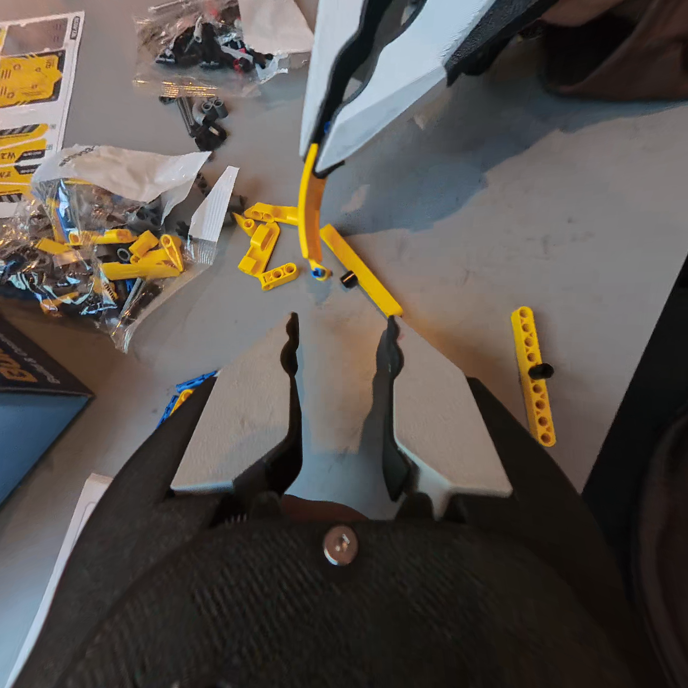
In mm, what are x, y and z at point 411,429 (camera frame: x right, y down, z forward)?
(18, 22, 76)

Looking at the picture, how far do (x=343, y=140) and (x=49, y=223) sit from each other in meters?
0.183

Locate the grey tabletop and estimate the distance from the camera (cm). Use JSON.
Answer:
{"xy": [521, 223], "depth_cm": 17.5}

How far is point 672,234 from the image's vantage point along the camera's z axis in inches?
6.59

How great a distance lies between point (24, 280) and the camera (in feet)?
0.531

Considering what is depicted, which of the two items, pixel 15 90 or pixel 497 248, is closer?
pixel 497 248

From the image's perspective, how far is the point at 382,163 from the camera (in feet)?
0.626

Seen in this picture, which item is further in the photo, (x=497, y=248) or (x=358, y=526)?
(x=497, y=248)

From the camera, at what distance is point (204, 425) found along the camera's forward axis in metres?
0.076

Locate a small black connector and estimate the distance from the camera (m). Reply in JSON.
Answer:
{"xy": [348, 279], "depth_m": 0.167}

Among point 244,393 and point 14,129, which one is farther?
point 14,129

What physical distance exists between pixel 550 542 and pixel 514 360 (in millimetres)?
121

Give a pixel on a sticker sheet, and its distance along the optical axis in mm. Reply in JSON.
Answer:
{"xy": [33, 93], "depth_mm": 223}

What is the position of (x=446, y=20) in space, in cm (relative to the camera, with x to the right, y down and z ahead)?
(3.6, -11.5, 10.3)

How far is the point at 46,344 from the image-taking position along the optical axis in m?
0.177

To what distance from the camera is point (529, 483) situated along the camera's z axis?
0.208 feet

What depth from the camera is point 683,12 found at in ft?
0.491

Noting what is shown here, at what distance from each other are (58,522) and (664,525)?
382mm

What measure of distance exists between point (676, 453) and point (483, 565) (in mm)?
284

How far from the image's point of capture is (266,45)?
0.183m

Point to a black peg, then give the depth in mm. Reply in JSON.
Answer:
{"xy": [534, 376], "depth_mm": 144}
